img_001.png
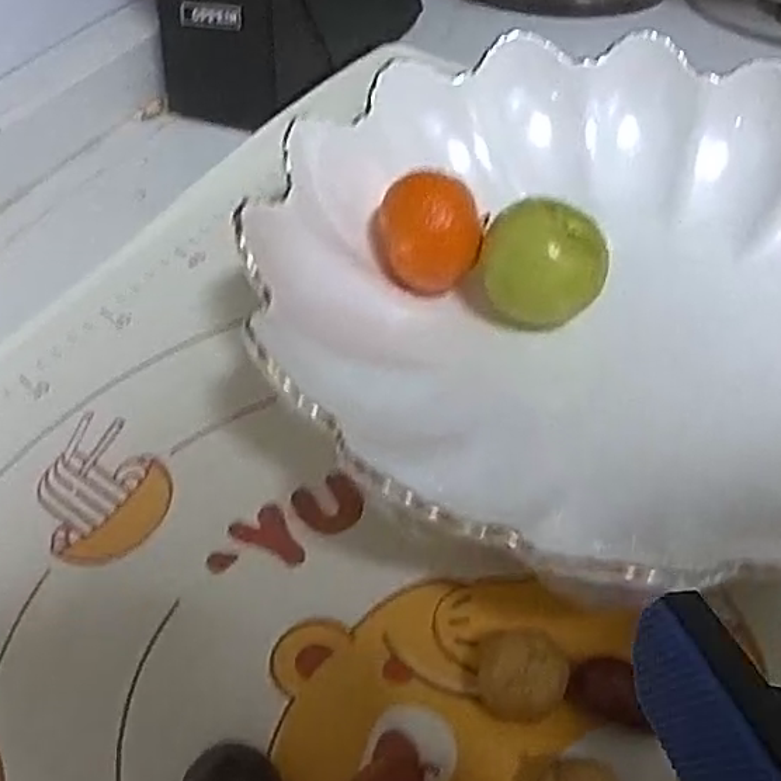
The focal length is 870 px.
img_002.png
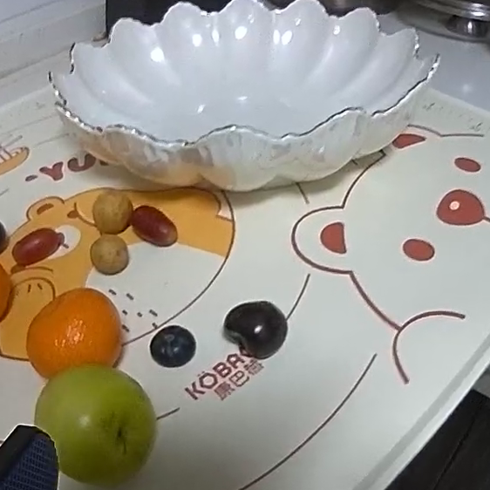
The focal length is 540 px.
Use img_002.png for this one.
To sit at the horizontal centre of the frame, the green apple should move right.
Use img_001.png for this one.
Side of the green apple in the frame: right.
